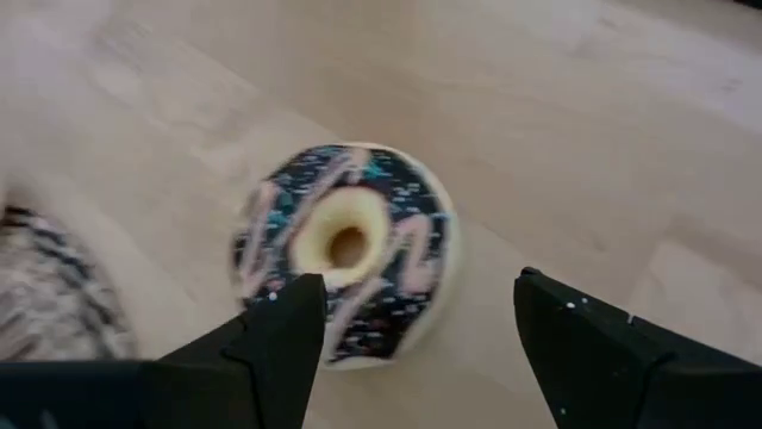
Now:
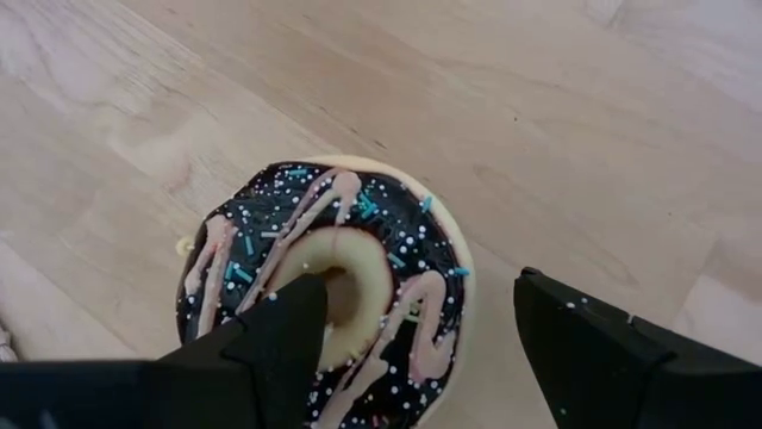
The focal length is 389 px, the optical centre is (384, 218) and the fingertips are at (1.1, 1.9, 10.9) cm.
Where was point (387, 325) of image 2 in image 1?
[385, 253]
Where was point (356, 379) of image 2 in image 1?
[361, 292]
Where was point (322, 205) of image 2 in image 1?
[341, 171]
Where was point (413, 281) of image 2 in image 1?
[406, 221]
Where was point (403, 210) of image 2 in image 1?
[400, 173]
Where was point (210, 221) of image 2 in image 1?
[260, 183]
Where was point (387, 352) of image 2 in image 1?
[385, 272]
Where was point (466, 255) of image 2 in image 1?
[449, 205]
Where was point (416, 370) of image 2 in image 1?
[406, 285]
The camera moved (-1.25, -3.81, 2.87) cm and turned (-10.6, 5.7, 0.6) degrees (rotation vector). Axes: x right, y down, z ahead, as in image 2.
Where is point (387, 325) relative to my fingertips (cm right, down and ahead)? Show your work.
In image 1: (385, 253)
Lens distortion: small
Without the rotation = (385, 253) rotated by (10.6, -5.7, -0.6) degrees = (346, 181)
Disparity in y = 181 - 325 = -144 px
Pixels from centre = 181 - 218 = -37 px
Depth = (focal length * move down - pixels from centre * move ahead) / disparity = (389 * (-3.81) - (-37) * 2.87) / (-144) = (-1482.09 - (-106.19)) / (-144) = -1375.9 / (-144) = 9.6 cm
Right of the camera = (x - centre x) * depth / focal length = (387 - 384) * 9.6 / 389 = 0.1 cm
Down from the camera = (y - centre y) * depth / focal length = (325 - 218) * 9.6 / 389 = 2.6 cm
From the fingertips = (right, down, depth) - fingertips = (0.1, 2.6, 9.6) - (1.1, 1.9, 10.9) = (-1.0, 0.7, -1.3) cm
If I closed now, would that point be between the fingertips? yes
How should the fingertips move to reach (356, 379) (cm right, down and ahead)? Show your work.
In image 1: (361, 292)
Lens distortion: small
Without the rotation = (361, 292) rotated by (10.6, -5.7, -0.6) degrees = (323, 220)
Disparity in y = 220 - 379 = -159 px
Pixels from centre = 220 - 218 = 2 px
Depth = (focal length * move down - pixels from centre * move ahead) / disparity = (389 * (-3.81) - 2 * 2.87) / (-159) = (-1482.09 - 5.74) / (-159) = -1487.83 / (-159) = 9.4 cm
Right of the camera = (x - centre x) * depth / focal length = (356 - 384) * 9.4 / 389 = -0.7 cm
Down from the camera = (y - centre y) * depth / focal length = (379 - 218) * 9.4 / 389 = 3.9 cm
From the fingertips = (right, down, depth) - fingertips = (-0.7, 3.9, 9.4) - (1.1, 1.9, 10.9) = (-1.8, 2.0, -1.5) cm
If I closed now, would that point be between the fingertips? maybe
